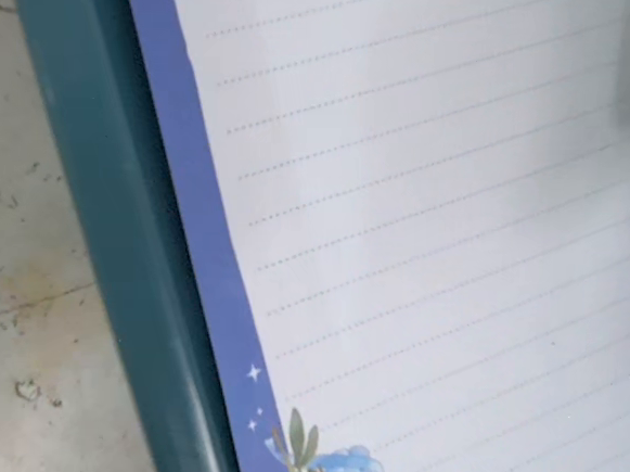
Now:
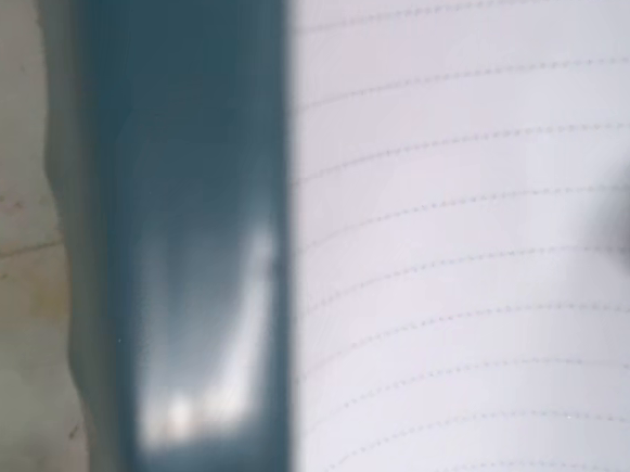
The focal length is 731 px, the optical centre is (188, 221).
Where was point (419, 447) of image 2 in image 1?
[411, 401]
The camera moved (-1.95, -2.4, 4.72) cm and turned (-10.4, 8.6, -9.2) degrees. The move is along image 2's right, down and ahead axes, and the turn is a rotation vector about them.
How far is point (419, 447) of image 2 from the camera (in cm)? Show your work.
In image 1: (411, 401)
Lens distortion: small, but non-square pixels can throw off triangulation
Depth by eye ≈ 12.6 cm
